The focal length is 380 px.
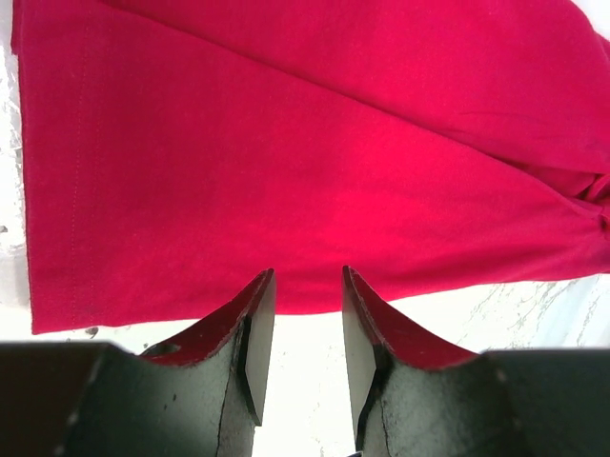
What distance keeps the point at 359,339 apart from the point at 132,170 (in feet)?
0.385

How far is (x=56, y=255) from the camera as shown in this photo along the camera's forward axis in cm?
15.2

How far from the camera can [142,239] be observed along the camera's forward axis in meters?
0.167

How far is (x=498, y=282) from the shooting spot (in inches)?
12.56

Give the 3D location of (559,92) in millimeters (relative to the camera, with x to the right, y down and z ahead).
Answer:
(168, -92, 248)

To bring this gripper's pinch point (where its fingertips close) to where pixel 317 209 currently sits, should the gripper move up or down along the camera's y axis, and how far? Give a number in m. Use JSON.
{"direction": "up", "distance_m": 0.030}

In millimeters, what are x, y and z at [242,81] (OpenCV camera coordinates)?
(-29, -64, 160)

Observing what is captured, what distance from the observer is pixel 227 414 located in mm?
66

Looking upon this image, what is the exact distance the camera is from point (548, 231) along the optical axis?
12.54 inches

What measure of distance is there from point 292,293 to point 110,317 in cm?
9.5

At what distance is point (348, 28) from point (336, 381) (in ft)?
0.780

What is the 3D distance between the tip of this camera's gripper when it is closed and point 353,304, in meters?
0.043

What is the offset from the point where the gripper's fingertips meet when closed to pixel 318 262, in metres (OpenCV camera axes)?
(0.007, 0.001, 0.074)

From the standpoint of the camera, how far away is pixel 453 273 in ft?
0.922

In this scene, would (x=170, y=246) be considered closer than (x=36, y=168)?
No

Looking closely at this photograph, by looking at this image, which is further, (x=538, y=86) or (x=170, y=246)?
(x=538, y=86)

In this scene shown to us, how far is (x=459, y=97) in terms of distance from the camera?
216mm

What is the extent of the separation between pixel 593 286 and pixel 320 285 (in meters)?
0.409

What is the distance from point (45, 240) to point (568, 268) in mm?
427

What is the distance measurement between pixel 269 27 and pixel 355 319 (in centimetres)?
12.5

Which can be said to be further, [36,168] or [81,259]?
[81,259]

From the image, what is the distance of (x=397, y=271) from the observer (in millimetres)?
254

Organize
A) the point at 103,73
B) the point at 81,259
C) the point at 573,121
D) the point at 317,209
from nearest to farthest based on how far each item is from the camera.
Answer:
1. the point at 103,73
2. the point at 81,259
3. the point at 317,209
4. the point at 573,121

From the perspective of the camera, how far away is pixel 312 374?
267mm

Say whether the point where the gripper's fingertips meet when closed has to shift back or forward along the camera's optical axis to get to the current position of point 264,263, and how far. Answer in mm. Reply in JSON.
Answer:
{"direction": "forward", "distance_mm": 56}

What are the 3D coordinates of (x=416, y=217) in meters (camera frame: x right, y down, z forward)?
(0.069, -0.008, 0.241)

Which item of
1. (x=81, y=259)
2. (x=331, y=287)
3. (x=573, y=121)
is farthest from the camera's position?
(x=573, y=121)
